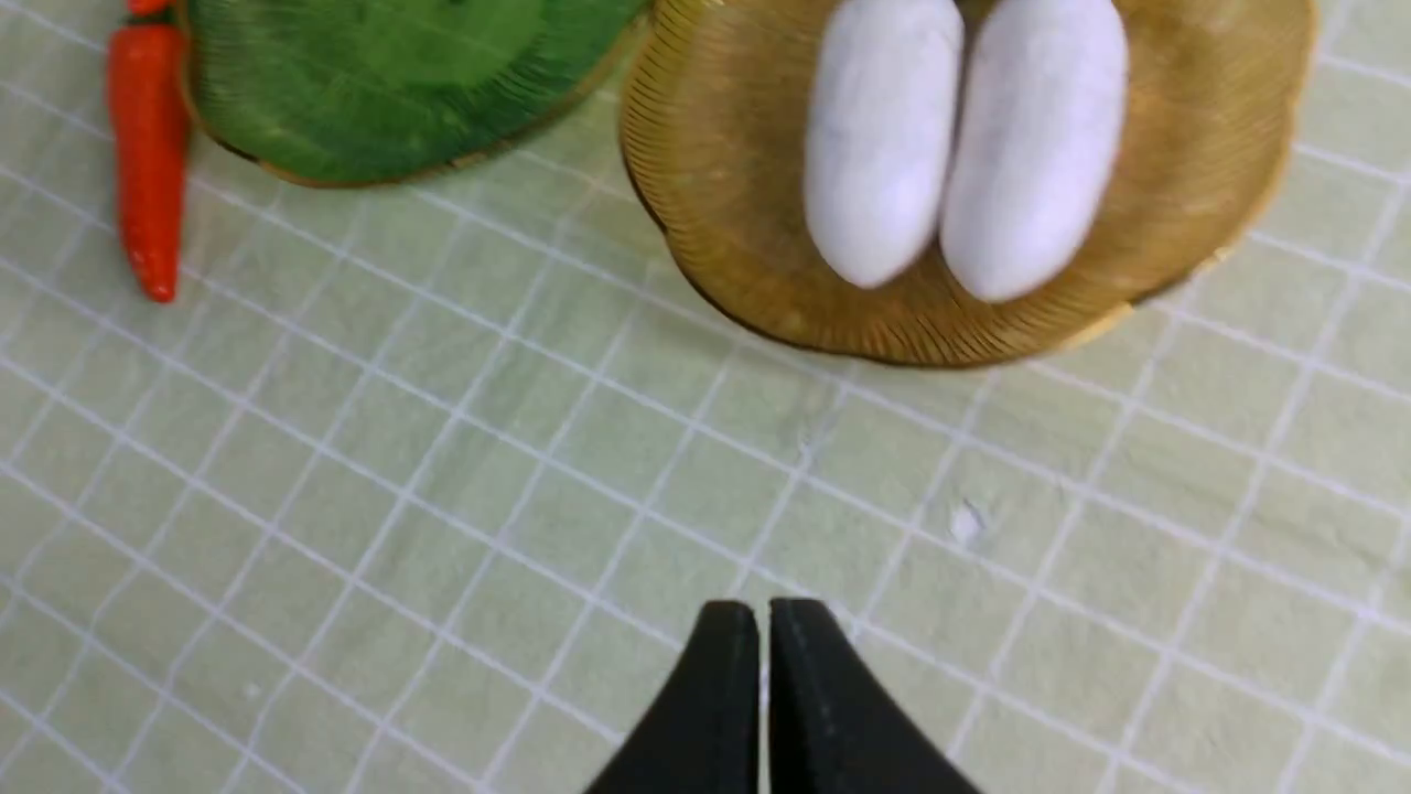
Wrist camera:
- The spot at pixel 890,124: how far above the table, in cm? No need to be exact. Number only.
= 5
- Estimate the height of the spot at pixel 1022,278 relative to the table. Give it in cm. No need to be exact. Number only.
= 3
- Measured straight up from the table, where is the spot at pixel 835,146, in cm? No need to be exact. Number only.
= 5
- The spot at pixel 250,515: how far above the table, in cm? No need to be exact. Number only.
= 0
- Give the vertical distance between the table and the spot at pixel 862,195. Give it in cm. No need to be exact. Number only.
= 5
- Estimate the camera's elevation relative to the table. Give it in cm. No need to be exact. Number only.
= 37
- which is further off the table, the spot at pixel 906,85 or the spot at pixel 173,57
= spot at pixel 906,85
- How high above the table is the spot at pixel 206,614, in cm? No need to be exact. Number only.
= 0
